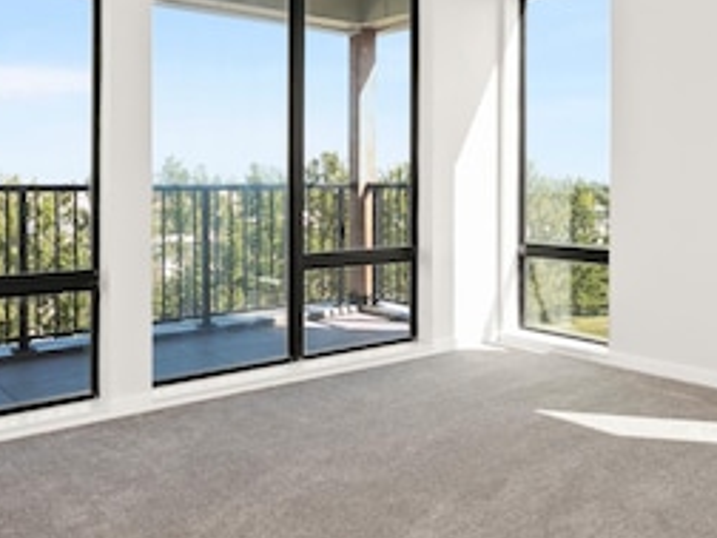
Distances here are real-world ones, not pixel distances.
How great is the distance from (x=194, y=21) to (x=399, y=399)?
2349 millimetres

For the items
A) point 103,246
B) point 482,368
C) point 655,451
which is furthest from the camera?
point 482,368

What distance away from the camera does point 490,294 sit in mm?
5909

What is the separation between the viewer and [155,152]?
4434mm

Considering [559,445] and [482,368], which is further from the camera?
[482,368]

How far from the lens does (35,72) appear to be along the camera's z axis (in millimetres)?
4113

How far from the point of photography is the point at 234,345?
4.92 m

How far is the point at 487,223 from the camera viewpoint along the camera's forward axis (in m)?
5.86

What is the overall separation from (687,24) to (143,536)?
3.82 m

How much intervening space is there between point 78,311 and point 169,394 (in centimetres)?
62

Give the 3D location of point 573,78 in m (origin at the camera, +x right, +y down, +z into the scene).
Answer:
(1.50, -1.33, 5.43)

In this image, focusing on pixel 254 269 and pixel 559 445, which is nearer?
pixel 559 445

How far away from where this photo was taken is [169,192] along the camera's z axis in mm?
4530

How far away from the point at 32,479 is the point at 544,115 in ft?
12.8

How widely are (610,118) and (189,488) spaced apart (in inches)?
132

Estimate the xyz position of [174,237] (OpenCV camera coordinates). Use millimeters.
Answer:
(-964, -190, 4587)

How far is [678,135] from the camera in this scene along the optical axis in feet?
15.1

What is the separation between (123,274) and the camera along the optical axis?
14.0ft

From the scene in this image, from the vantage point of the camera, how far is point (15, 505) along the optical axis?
3.18 m

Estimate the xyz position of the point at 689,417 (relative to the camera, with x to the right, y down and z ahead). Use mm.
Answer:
(1648, 723, 3953)

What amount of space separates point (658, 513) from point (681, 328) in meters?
2.09

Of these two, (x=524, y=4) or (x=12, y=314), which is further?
(x=524, y=4)

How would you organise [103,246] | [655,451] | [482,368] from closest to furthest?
1. [655,451]
2. [103,246]
3. [482,368]
